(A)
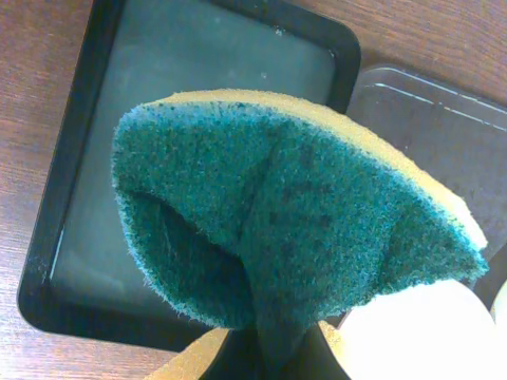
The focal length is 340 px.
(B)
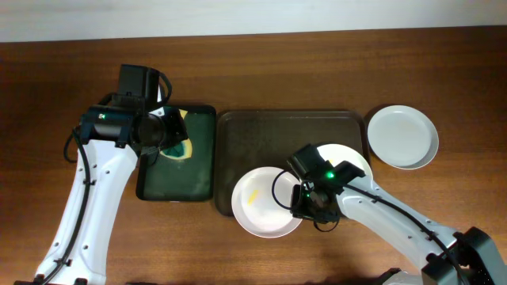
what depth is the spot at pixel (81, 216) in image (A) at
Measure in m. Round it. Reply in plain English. The depth of the spot at pixel (81, 216) in image (A) is 0.27 m.
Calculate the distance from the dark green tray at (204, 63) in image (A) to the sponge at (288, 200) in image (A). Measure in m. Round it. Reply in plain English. The dark green tray at (204, 63) in image (A) and the sponge at (288, 200) in image (A) are 0.24 m apart.
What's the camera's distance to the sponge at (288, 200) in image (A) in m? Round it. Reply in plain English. The sponge at (288, 200) in image (A) sits 0.06 m from the camera.
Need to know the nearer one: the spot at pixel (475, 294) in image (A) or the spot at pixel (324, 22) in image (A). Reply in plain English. Measured from the camera, the closer of the spot at pixel (475, 294) in image (A) and the spot at pixel (324, 22) in image (A) is the spot at pixel (324, 22) in image (A).
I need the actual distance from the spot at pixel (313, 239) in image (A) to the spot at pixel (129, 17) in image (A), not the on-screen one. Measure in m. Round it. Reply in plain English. The distance separating the spot at pixel (313, 239) in image (A) and the spot at pixel (129, 17) in image (A) is roughly 0.27 m.
